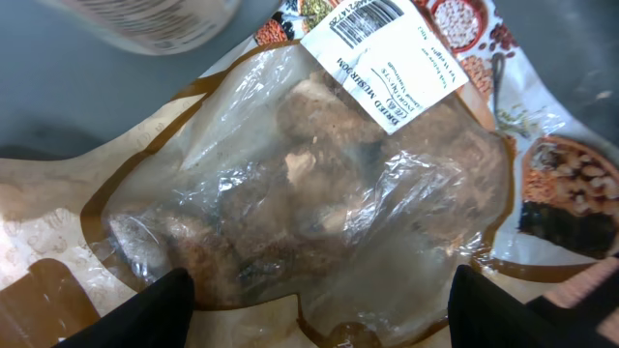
Query: is the spot at 91,60 closer than 60 millimeters to the camera
Result: No.
Query: Is the spot at 96,131 at less than 51 millimeters from the camera?
Result: No.
Query: distance from camera to the spot at 203,40? A rough figure will do.
Result: 122 millimeters.
Query: Along the viewing direction, how far away is the spot at 250,21? A rough figure will do.
Result: 122 millimeters.
Query: What's the distance between the spot at 169,92 and the spot at 96,131? A rough figure will do.
Result: 33 millimeters.
Query: Tell me if the spot at 169,92 is beyond 55 millimeters from the camera.
Result: Yes.
Query: The spot at 161,48 to the spot at 91,60, how far? A rough figure will do.
Result: 28 millimeters.
